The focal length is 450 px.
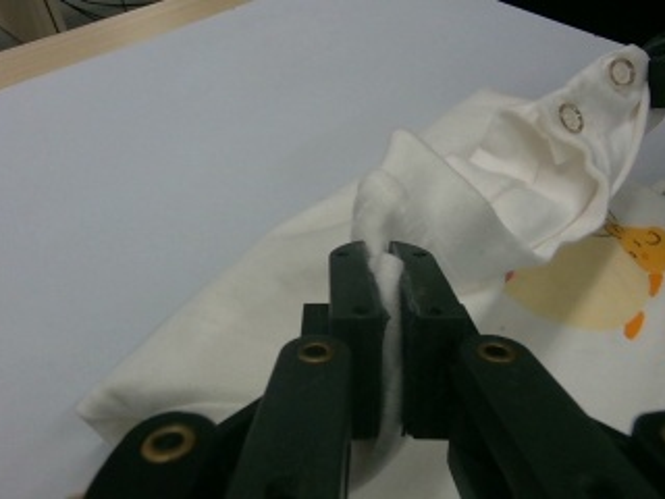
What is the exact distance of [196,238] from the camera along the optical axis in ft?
0.72

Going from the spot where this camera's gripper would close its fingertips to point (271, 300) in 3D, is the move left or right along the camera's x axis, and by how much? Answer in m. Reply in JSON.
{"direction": "left", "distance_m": 0.036}

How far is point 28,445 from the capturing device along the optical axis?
155mm

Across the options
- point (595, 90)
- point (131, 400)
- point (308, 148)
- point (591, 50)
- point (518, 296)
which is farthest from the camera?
point (591, 50)

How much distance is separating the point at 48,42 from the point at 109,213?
250mm

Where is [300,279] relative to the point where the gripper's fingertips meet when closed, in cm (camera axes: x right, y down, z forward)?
(-2.5, 0.5, 6.7)

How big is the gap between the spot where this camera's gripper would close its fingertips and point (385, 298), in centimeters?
1.9

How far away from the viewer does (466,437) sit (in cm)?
6.9

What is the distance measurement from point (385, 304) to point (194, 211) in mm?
163

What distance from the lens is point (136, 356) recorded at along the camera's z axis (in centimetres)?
16.4

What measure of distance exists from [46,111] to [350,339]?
28.9 centimetres

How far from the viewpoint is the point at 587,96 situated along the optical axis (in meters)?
0.18

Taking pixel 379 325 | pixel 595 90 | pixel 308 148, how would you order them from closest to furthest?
pixel 379 325 → pixel 595 90 → pixel 308 148

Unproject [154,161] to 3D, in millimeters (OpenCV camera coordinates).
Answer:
(-100, -50, 254)

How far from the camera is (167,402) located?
0.15 metres

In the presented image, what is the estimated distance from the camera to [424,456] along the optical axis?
0.16 m

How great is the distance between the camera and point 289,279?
0.583 feet

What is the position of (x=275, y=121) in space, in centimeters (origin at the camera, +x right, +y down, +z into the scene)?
(-3.6, -8.1, 28.4)

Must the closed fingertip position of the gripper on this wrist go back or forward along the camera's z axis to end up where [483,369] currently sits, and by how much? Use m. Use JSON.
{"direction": "back", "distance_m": 0.046}

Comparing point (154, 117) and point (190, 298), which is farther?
point (154, 117)

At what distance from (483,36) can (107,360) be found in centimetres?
36.4

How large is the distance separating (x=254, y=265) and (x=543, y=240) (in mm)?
114

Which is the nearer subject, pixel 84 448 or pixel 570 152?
pixel 84 448

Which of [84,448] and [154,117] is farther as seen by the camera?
[154,117]

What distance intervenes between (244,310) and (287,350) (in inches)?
3.98

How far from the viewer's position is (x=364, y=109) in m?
0.30

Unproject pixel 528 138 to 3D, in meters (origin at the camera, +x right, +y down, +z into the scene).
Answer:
(0.077, -0.044, 0.176)
